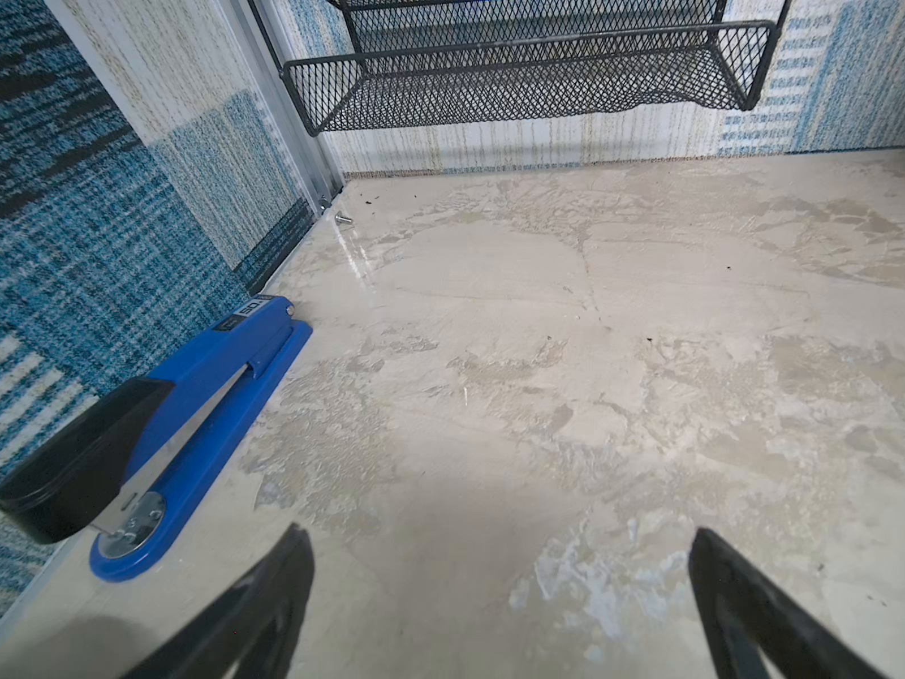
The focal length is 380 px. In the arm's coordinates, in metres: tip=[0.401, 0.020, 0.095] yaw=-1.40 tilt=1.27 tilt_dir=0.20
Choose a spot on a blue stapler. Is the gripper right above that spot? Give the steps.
Blue stapler: pixel (123, 472)
Going straight down, the gripper lands at: (519, 620)
Gap right in the picture ≈ -0.168 m
Gap up in the picture ≈ 0.048 m
Picture right, in the arm's axes = (cos(yaw), sin(yaw)) = (cos(-1.40), sin(-1.40)) = (0.170, -0.985)
Picture up, in the arm's axes = (-sin(yaw), cos(yaw)) = (0.985, 0.170)
Move = gap right × picture right + gap up × picture up = -0.168 × (0.170, -0.985) + 0.048 × (0.985, 0.170) = (0.019, 0.174) m
New position = tip + move = (0.401, 0.020) + (0.019, 0.174) = (0.420, 0.194) m
Distance to move = √(0.019² + 0.174²) = 0.175 m
Lined up (within 0.02 m)? 0.175 ≥ 0.02, so no
